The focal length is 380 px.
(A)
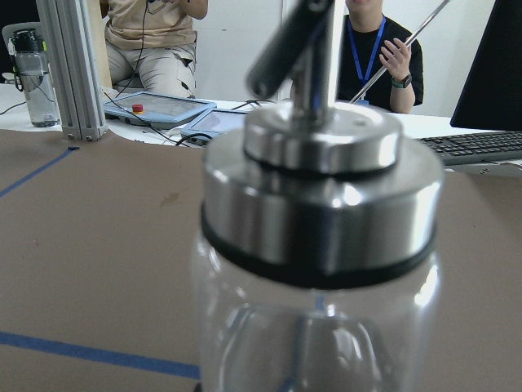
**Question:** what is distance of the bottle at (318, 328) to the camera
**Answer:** Approximately 24.4 centimeters.

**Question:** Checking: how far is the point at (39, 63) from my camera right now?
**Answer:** That's 93.8 centimeters.

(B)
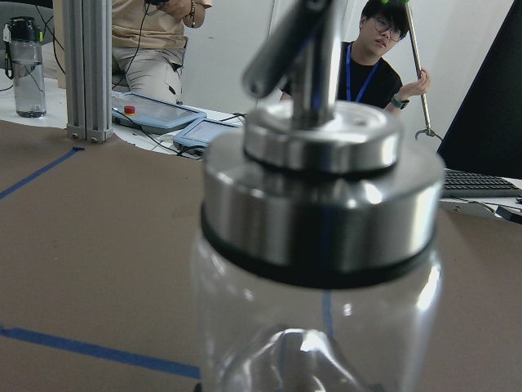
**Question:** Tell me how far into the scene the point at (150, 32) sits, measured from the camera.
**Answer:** I'd say 155.3 centimeters.

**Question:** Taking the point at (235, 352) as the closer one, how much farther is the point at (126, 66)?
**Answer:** The gap is 133.3 centimeters.

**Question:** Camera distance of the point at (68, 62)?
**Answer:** That's 56.8 centimeters.

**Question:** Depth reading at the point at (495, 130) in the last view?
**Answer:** It's roughly 68.7 centimeters from the lens.

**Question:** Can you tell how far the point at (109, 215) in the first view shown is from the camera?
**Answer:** The point at (109, 215) in the first view shown sits about 43.6 centimeters away.

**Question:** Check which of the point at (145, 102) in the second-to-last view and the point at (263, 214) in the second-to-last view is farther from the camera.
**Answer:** The point at (145, 102) in the second-to-last view is the more distant one.

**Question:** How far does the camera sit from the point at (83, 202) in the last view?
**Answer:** That's 47.2 centimeters.

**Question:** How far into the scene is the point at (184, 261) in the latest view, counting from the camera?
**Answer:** Depth: 40.3 centimeters.

